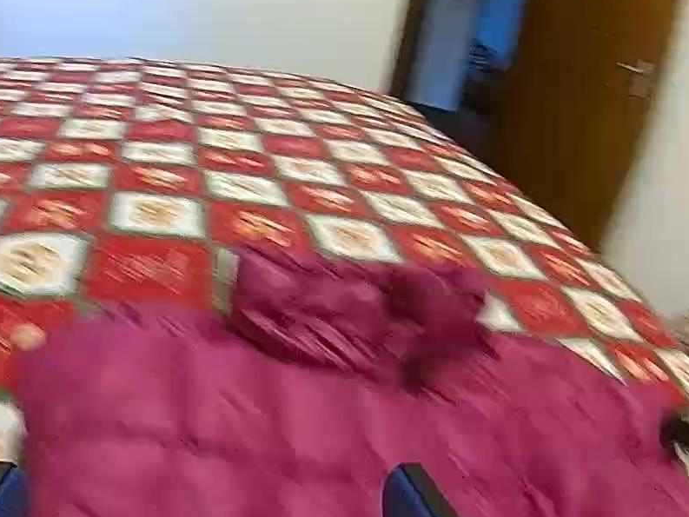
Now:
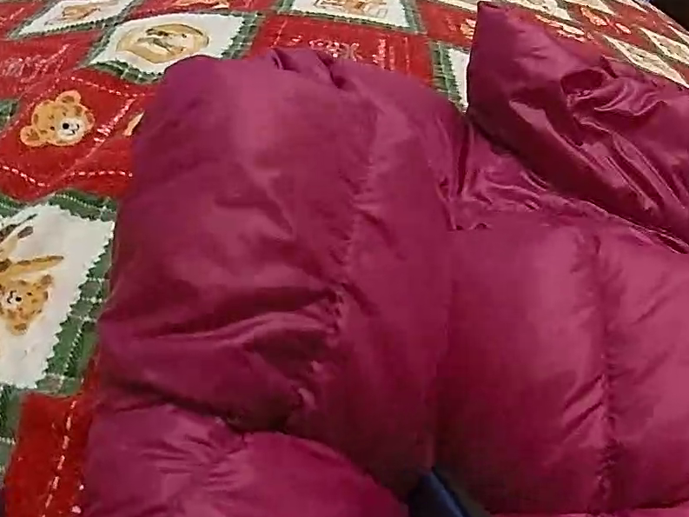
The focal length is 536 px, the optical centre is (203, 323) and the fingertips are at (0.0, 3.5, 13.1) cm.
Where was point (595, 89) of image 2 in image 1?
[305, 298]
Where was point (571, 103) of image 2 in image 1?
[288, 308]
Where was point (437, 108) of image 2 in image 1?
[201, 331]
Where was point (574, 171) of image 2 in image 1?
[291, 353]
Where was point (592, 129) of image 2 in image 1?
[301, 324]
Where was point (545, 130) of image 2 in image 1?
[271, 331]
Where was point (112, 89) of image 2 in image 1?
[3, 308]
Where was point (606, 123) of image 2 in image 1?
[312, 317]
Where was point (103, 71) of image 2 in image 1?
out of view
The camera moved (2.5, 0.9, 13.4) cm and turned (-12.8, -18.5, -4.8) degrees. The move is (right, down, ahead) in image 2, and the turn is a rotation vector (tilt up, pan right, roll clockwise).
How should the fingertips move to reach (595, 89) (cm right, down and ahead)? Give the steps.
Match in image 1: (305, 298)
Lens distortion: too large to triangulate
Depth ~ 13.7 cm
Right of the camera ~ 13.8 cm
Down from the camera ~ -8.2 cm
Offset = (right, down, depth) - fingertips = (13.8, -8.2, 13.7) - (0.0, 3.5, 13.1) = (13.8, -11.7, 0.6) cm
Would closing now pinch that exact spot? no
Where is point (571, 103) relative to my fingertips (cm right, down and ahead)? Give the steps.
Match in image 1: (288, 308)
Lens distortion: too large to triangulate
Depth ~ 13.8 cm
Right of the camera ~ 12.4 cm
Down from the camera ~ -7.4 cm
Offset = (right, down, depth) - fingertips = (12.4, -7.4, 13.8) - (0.0, 3.5, 13.1) = (12.4, -10.9, 0.7) cm
Would closing now pinch that exact spot? no
